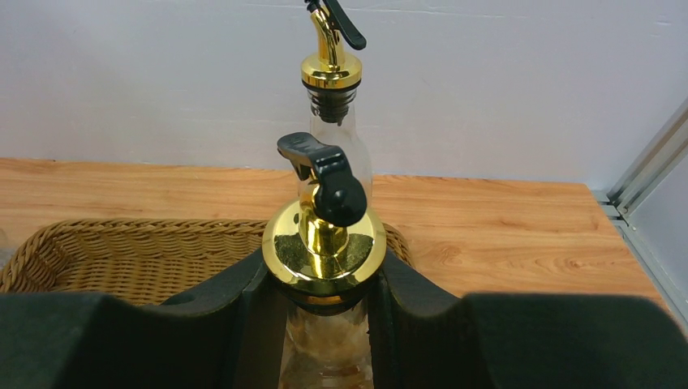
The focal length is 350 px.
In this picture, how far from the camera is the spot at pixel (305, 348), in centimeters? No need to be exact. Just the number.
14
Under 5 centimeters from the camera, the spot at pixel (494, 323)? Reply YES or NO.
YES
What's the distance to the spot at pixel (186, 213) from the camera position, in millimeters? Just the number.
470
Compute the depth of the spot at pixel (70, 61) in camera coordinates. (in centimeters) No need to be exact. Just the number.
43
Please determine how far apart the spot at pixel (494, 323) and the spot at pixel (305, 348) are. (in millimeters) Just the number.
118
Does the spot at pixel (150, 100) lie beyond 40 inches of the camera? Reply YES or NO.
NO
